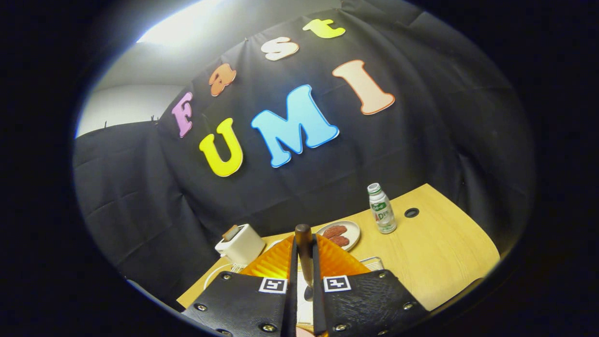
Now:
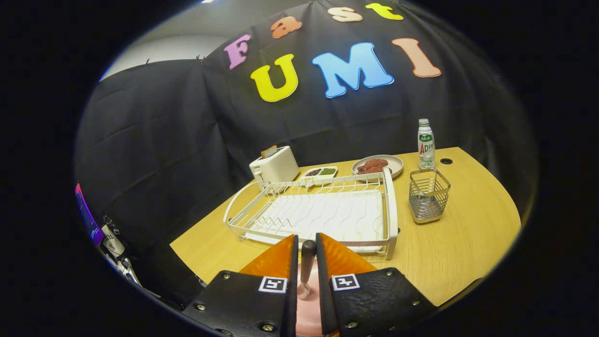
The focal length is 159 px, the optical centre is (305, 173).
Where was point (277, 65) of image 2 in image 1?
[219, 134]
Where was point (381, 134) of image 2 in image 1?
[337, 196]
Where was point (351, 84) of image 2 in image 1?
[294, 147]
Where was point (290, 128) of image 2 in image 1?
[247, 203]
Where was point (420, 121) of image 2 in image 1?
[370, 189]
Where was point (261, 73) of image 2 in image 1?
[207, 144]
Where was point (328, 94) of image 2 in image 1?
[274, 163]
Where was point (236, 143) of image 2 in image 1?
[205, 215]
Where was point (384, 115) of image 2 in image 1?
[336, 175]
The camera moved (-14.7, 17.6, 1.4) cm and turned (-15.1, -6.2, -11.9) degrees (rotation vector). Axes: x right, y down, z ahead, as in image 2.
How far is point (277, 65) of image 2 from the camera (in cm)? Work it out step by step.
Same point in image 1: (219, 134)
Lens distortion: too large to triangulate
Depth by eye: about 68.5 cm
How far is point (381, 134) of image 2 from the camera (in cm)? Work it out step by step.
Same point in image 1: (337, 196)
Lens distortion: too large to triangulate
Depth by eye: about 65.8 cm
